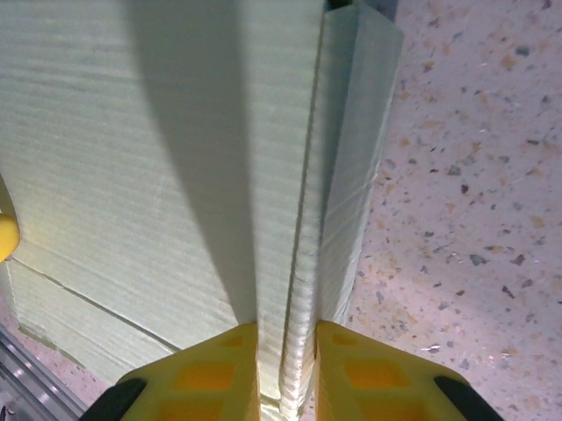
Could you tell me how far apart the spot at pixel (505, 331) and the box floor seen at (133, 158) really are? Tell me briefly. Answer: Roughly 0.118 meters.
If I'm looking through this camera, how far away is the upright wall seen at (302, 264)? Answer in a sentence. Answer: The depth is 0.076 meters.
Find the depth of the spot at pixel (505, 331). Answer in a sentence. Answer: It's 0.100 meters away.
